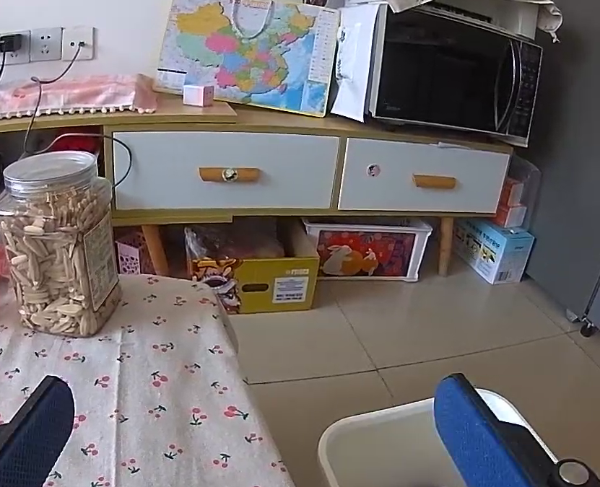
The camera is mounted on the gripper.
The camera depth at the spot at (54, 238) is 317 millimeters.
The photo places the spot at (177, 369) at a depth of 349 millimeters.
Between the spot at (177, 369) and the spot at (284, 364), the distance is 505 millimeters.
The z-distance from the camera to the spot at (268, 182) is 935 millimeters.
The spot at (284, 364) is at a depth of 833 millimeters.
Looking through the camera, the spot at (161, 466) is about 257 millimeters away.
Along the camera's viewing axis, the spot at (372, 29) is 835 millimeters out.
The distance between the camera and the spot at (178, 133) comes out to 836 millimeters.
